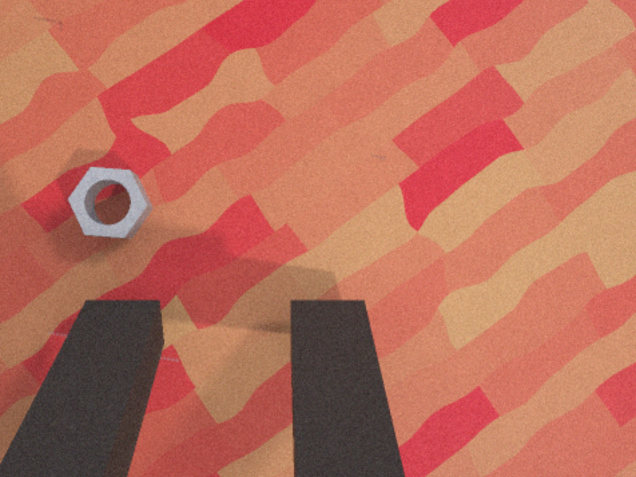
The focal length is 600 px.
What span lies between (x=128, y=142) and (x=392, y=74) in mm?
55

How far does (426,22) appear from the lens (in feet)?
0.408

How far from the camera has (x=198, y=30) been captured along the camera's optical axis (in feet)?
0.393

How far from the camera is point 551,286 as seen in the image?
125 millimetres

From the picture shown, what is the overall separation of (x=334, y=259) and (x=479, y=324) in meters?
0.032

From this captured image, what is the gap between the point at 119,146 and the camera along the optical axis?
0.117 meters

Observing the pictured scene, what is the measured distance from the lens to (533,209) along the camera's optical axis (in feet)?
0.410

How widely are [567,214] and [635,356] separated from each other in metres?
0.032

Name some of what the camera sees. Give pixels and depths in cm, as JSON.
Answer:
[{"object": "nut", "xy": [90, 194], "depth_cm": 11.2}]

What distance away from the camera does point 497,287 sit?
12.4 cm

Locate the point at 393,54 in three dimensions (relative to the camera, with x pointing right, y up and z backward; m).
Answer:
(0.015, 0.038, -0.123)

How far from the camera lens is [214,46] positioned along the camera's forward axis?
120 mm

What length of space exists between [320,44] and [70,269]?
67mm

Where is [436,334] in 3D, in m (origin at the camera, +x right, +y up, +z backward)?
(0.024, -0.019, -0.122)

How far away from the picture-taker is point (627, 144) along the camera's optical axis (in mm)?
127
